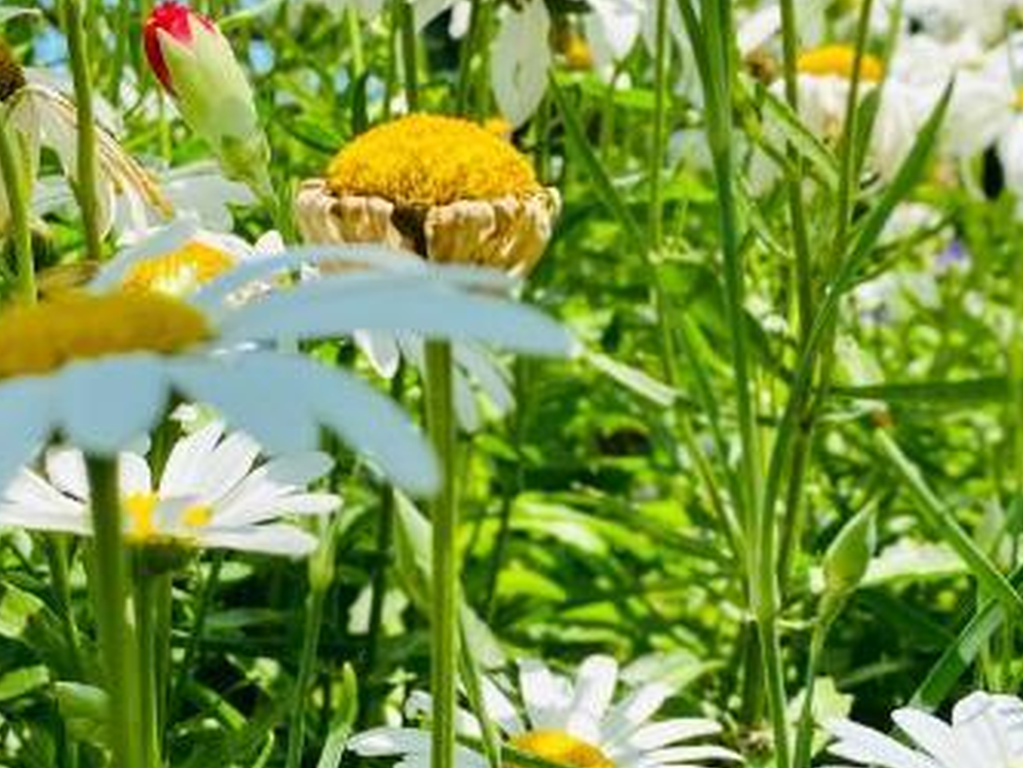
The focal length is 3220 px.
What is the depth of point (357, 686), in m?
0.572
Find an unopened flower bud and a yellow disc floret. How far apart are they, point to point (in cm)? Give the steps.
Unopened flower bud: at (207, 87), depth: about 43.2 cm
Yellow disc floret: at (81, 333), depth: about 28.9 cm
Difference across the image: about 4.2 cm
Depth difference = 43.2 - 28.9 = 14.3 cm
Total distance = sqrt(difference across the image^2 + depth difference^2) = sqrt(4.2^2 + 14.3^2) = 14.9 cm
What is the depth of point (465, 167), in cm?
37.4
